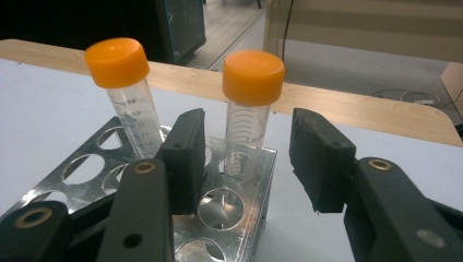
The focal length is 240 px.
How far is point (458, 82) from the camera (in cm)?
147.0
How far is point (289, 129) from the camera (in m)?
0.24
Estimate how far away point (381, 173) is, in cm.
6.8
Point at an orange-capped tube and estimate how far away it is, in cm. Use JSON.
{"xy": [252, 68], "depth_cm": 7.7}
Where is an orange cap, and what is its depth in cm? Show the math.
Pixel: (116, 61)
Opposite edges: (89, 72), (144, 53)
Size in the image = √((144 − 89)² + (72 − 53)²) = 58 px
Physical size ≈ 2.0 cm
Distance from the camera = focal length × physical size ÷ size in the image = 240 × 2.0 ÷ 58 = 8.3 cm
